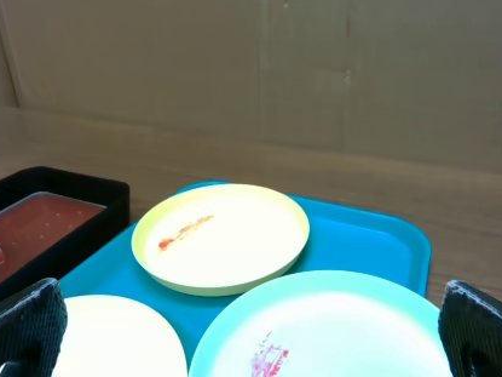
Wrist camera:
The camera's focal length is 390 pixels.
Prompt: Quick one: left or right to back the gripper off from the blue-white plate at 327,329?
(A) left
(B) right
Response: A

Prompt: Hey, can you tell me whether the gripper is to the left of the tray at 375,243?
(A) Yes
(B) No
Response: A

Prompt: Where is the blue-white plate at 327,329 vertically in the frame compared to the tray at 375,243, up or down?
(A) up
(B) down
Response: B

